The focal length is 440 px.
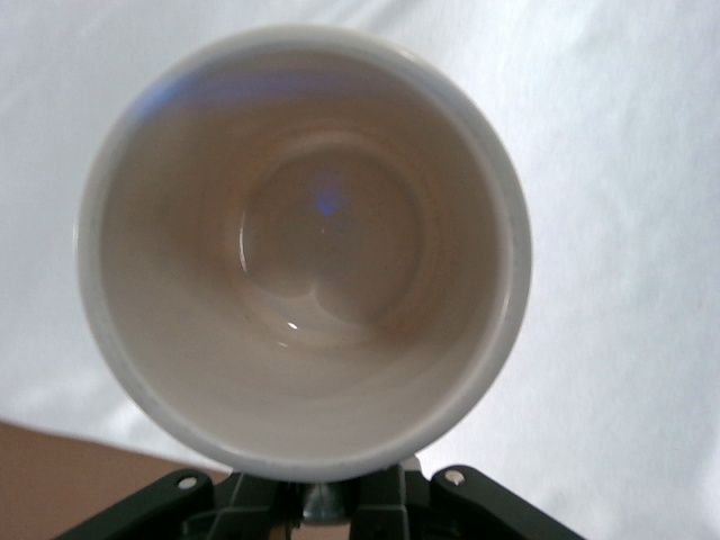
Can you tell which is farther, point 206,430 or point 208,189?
point 208,189

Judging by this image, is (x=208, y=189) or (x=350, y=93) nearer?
(x=350, y=93)

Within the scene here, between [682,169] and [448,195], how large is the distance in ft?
0.579

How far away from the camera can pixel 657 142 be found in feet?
0.767

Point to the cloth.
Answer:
(630,225)

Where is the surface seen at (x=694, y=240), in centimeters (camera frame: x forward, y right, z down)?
(23.6, 18.1, -1.7)

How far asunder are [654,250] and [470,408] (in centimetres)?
20.0

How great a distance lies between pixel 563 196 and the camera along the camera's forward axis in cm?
23.5

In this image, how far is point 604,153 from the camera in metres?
0.234

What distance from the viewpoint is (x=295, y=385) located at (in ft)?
0.427

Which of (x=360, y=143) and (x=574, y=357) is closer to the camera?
(x=360, y=143)

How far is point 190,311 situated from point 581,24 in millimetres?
245

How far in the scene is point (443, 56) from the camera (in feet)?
0.762

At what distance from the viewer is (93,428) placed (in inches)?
9.39

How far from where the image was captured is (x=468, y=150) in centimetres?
9.7

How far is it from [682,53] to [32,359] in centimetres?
39.1

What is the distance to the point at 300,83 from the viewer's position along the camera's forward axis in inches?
4.48

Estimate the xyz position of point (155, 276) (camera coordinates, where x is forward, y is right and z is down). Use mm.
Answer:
(113, -54, 1)
